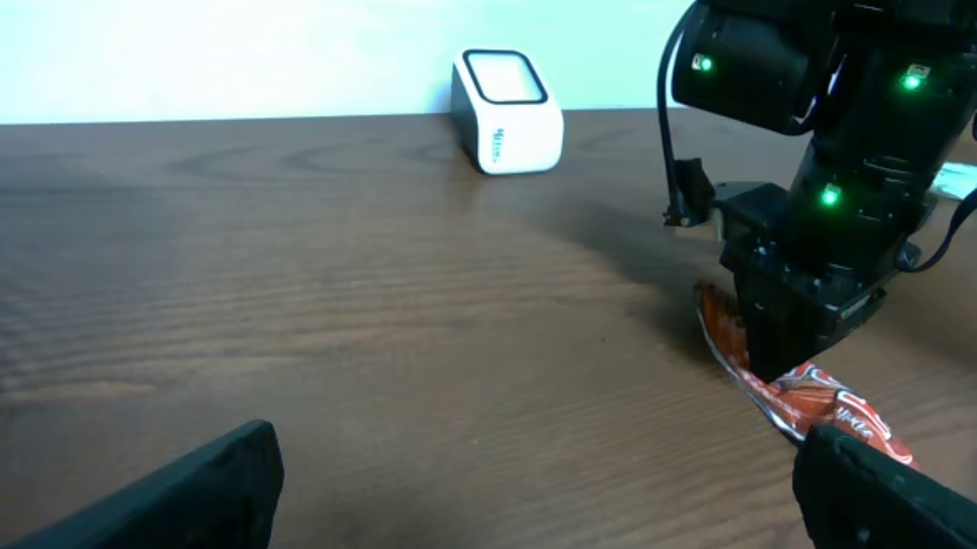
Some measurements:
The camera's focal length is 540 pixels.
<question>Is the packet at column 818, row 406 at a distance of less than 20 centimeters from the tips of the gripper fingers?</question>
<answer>no</answer>
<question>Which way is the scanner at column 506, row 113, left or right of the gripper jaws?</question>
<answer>left</answer>
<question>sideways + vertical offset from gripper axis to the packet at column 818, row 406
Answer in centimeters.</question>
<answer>right: 17.0 centimeters and down: 14.7 centimeters</answer>
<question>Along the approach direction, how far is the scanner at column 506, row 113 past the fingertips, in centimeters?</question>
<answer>43.5 centimeters</answer>
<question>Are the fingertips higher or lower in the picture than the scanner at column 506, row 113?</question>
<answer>lower</answer>
